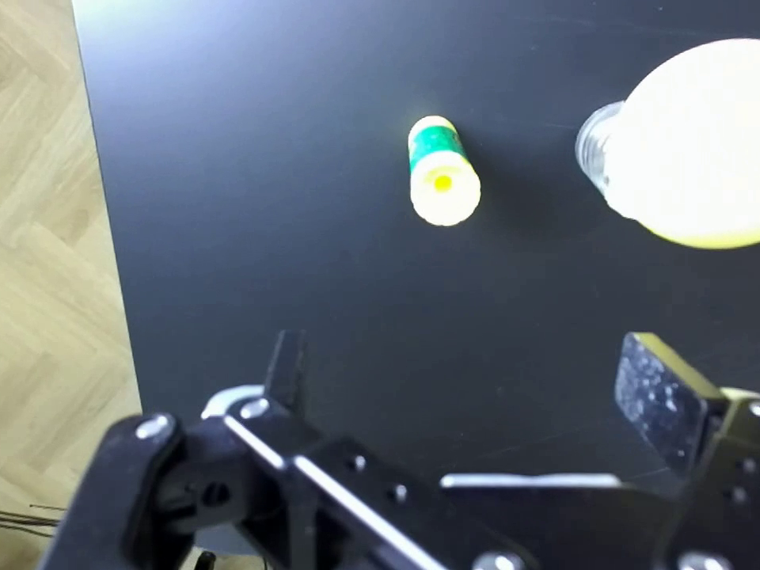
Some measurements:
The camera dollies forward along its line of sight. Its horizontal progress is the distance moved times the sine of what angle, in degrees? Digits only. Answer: 26
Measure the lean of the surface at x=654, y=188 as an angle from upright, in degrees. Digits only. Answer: 63
